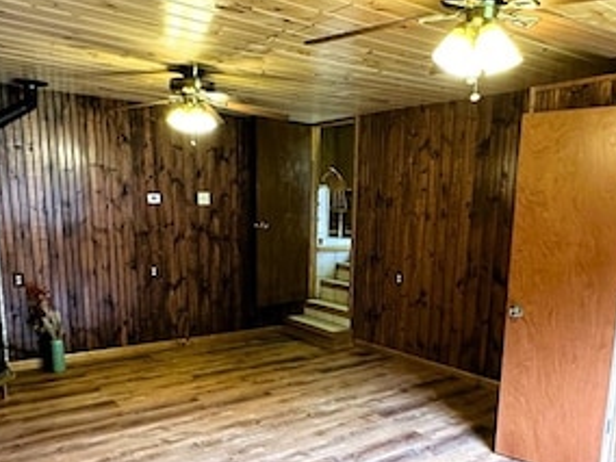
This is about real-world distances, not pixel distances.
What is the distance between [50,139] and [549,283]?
14.5ft

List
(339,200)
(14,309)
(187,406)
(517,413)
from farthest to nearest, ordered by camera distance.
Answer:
1. (339,200)
2. (14,309)
3. (187,406)
4. (517,413)

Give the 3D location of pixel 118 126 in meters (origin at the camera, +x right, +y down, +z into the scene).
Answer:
(-1.81, -0.93, 5.57)

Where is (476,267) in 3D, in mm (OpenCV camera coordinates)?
(1512, 367, 4808)

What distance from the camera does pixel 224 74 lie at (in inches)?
168

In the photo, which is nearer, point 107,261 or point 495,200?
point 495,200

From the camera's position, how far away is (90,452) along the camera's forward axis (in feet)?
10.8

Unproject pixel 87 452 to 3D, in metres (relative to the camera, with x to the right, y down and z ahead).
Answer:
(-1.37, 1.40, 3.29)

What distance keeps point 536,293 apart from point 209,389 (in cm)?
276

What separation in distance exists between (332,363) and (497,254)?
1.89 m

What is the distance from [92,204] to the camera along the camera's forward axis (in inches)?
215

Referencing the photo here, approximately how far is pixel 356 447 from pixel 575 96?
8.02 ft

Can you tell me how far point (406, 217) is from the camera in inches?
216

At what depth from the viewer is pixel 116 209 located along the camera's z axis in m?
5.58

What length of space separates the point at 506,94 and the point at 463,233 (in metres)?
1.20

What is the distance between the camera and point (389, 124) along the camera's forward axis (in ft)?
18.7

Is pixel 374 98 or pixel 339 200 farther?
pixel 339 200

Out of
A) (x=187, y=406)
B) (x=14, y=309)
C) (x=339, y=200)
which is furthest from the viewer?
(x=339, y=200)

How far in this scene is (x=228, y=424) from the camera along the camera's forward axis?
3755 millimetres

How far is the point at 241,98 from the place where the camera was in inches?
207

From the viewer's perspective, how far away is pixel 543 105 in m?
3.25

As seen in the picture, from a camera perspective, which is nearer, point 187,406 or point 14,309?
point 187,406

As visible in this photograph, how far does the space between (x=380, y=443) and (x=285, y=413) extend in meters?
0.85
